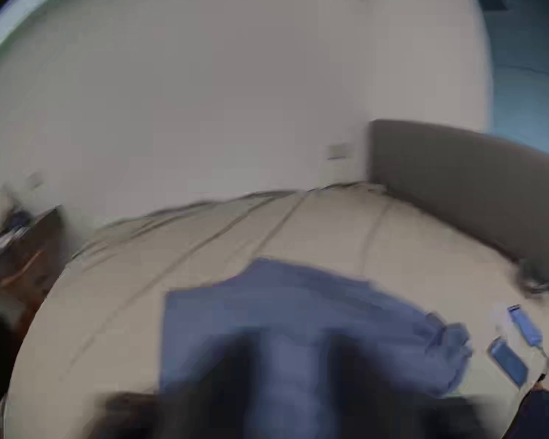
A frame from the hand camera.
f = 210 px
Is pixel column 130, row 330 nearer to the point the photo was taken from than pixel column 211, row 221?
Yes.

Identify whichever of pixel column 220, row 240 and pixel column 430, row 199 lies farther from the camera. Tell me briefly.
pixel column 430, row 199

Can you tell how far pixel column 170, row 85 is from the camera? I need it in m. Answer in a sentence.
I'd say 0.940 m.

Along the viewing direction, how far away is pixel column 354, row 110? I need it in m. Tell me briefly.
Maybe 1.218 m.

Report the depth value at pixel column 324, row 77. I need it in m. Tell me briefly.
Maybe 1.103 m.

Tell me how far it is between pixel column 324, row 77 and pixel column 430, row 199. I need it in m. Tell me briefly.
Somewhere around 0.981 m.

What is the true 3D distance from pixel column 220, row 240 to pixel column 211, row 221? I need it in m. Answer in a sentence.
They're about 0.218 m apart.

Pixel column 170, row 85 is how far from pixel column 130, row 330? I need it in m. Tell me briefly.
Best guess: 1.170 m.

